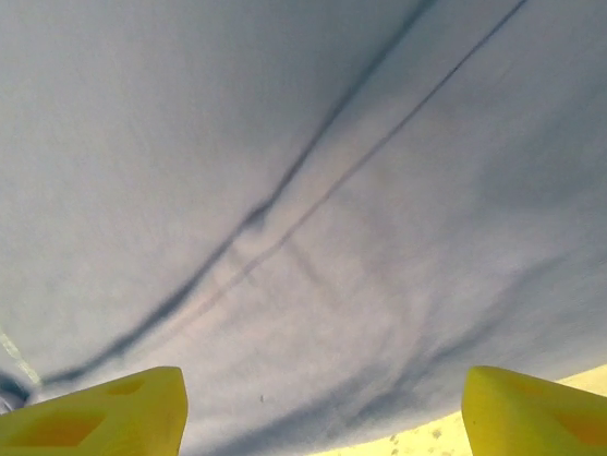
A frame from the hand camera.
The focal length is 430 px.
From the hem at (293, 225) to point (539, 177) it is 3.1 inches.
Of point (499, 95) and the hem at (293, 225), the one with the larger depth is the hem at (293, 225).
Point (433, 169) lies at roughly 5.0 inches from the camera.
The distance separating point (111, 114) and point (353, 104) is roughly 3.8 inches.
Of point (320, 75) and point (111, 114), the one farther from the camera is point (111, 114).
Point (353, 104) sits 5.1 inches from the camera.
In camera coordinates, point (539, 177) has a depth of 4.6 inches.
